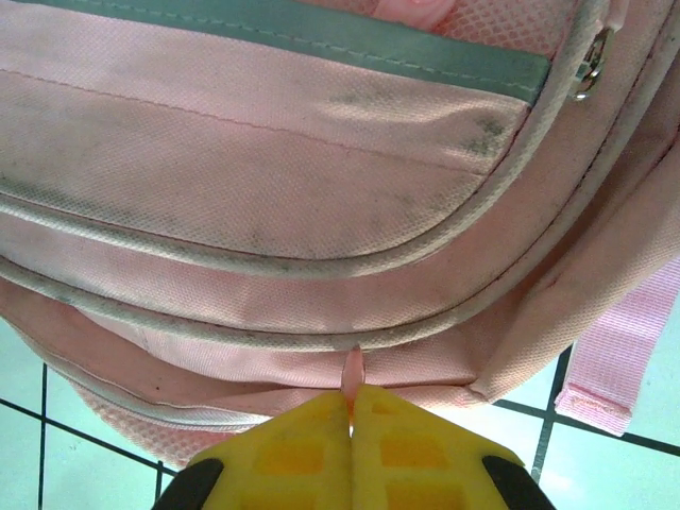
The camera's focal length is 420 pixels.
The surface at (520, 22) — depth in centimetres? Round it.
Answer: 9 cm
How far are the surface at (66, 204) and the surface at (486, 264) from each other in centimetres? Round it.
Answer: 11 cm
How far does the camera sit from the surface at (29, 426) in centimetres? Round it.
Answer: 29 cm
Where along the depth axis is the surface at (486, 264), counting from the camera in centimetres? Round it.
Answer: 11 cm
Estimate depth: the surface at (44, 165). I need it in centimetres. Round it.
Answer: 10 cm
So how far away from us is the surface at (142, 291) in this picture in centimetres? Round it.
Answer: 12 cm
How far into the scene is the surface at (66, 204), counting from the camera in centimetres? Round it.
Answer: 10 cm
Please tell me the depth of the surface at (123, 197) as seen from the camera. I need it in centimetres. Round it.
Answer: 10 cm
